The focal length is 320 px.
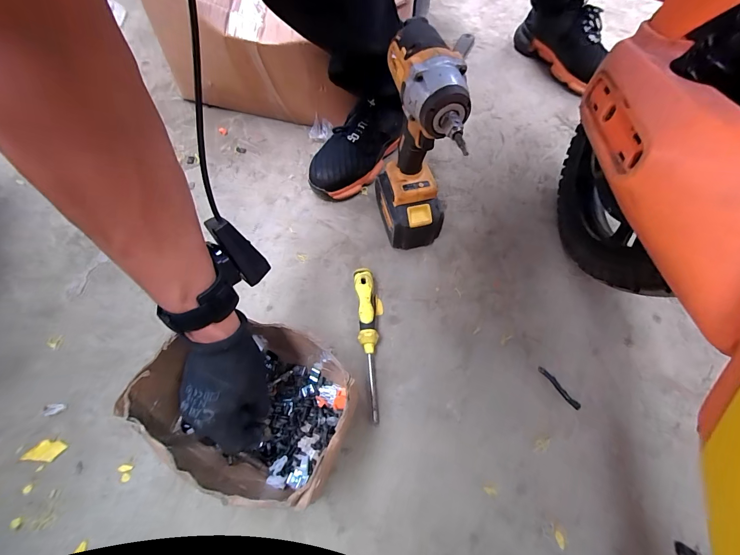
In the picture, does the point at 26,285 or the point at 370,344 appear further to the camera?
the point at 26,285

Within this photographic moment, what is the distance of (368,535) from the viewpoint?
0.337m

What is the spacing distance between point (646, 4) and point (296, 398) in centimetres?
129.0

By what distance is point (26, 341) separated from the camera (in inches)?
17.34

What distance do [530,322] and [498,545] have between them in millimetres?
261

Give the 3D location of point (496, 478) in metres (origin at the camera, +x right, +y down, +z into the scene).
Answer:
(0.142, 0.226, 0.362)

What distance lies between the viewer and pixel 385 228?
52.2cm

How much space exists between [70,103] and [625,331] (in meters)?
0.607

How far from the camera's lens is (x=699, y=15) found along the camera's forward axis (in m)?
0.267

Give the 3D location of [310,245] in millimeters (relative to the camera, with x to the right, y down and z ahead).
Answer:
(-96, -51, 519)

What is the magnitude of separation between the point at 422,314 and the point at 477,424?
153 mm

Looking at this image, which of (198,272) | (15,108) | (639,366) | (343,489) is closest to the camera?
(15,108)

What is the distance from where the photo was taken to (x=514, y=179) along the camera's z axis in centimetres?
58.5

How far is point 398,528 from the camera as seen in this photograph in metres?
0.340

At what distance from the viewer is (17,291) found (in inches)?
18.73

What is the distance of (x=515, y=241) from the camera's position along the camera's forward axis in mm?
517

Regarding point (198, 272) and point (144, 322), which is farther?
point (144, 322)

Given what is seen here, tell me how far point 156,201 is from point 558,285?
1.648 ft

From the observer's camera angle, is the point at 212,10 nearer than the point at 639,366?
No

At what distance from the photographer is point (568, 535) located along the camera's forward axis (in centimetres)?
33.9

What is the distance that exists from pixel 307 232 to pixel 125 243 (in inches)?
12.65

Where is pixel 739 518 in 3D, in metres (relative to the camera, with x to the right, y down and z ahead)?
(0.187, 0.121, 0.163)

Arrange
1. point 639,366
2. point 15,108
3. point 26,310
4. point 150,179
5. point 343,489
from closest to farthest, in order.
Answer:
point 15,108, point 150,179, point 343,489, point 639,366, point 26,310
